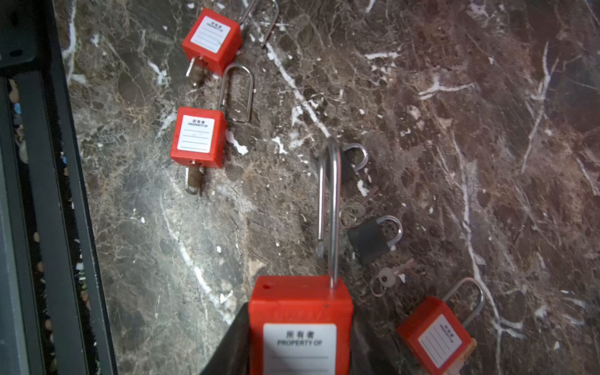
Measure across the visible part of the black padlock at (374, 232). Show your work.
True size ≈ 3.2 cm
Edge pixels: (369, 220), (385, 253)
Apparent size = sqrt((385 - 369)^2 + (253 - 220)^2) = 37 px
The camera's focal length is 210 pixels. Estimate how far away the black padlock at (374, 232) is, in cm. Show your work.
Depth = focal length * true size / apparent size = 210 * 3.2 / 37 = 18.2 cm
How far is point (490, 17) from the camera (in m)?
0.260
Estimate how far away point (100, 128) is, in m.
0.199
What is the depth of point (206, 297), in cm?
18.5
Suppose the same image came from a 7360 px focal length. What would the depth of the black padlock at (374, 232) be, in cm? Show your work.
Depth = focal length * true size / apparent size = 7360 * 3.2 / 37 = 636.5 cm
